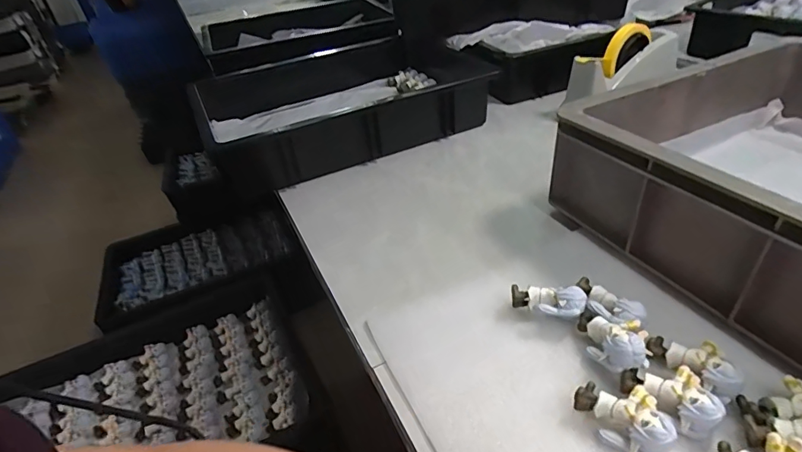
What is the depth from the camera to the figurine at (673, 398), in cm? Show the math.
Opposite edges: (624, 371), (711, 433)
True size across the line of sight ~ 7.7 cm
Size in the image = sqrt((711 - 624)**2 + (433 - 371)**2) = 107 px
Focal length ~ 450 px
Depth = focal length * true size / size in the image = 450 * 7.7 / 107 = 32.4 cm
